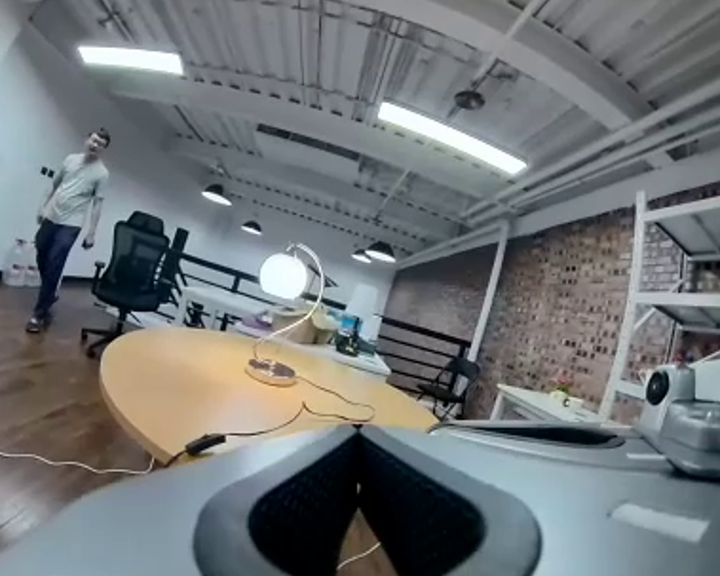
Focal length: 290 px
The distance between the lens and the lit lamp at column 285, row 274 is 0.8 m.
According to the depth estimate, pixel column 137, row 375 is 0.5 m from the camera.
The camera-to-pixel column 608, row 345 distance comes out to 1.7 m.
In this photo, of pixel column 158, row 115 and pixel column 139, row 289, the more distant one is pixel column 158, row 115.
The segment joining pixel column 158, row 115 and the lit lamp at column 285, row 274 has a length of 5.1 m.
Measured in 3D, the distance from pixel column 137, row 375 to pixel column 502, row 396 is 2.2 m.
